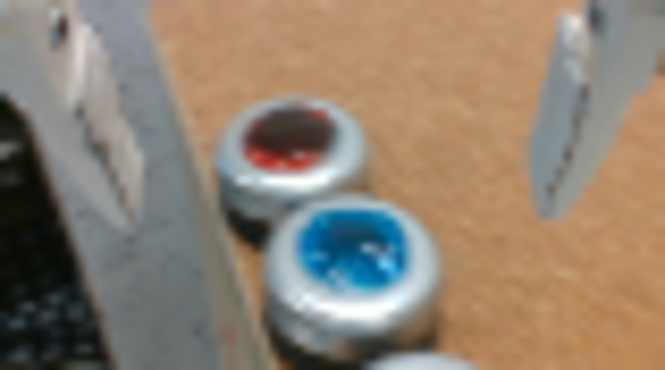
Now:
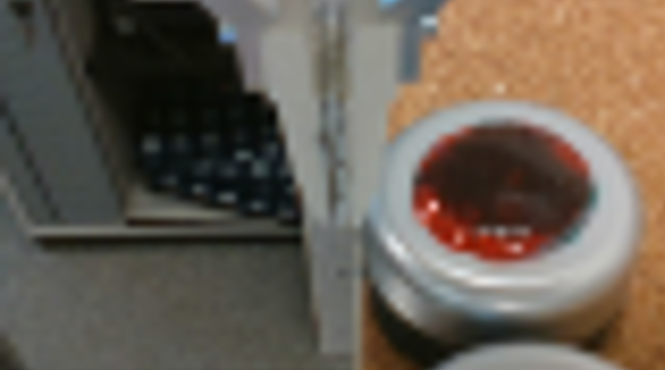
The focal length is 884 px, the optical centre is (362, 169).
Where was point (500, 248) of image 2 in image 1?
[296, 161]
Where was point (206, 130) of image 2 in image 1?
out of view
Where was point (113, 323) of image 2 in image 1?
out of view
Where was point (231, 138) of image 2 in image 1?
[12, 294]
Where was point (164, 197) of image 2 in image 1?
out of view
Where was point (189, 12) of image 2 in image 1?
out of view
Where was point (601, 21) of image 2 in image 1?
[322, 60]
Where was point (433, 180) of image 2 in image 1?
[253, 141]
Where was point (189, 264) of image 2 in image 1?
out of view
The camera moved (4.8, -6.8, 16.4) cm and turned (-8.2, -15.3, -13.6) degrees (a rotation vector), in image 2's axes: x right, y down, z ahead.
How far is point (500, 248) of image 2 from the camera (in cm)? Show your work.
In image 1: (296, 161)
Lens distortion: small
Corrected for the turn = (296, 161) rotated by (8.2, 15.3, 13.6) degrees = (552, 45)
Shift in y = 45 - 248 = -203 px
Pixels from centre = 45 - 169 = -124 px
Depth = (focal length · move down - pixels from centre · move ahead) / shift = (884 · (-6.8) - (-124) · 16.4) / (-203) = (-6011.2 - (-2033.6)) / (-203) = -3977.6 / (-203) = 19.6 cm
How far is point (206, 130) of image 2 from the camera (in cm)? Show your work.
In image 1: out of view, so can't triangulate
Depth ≈ 185.3 cm
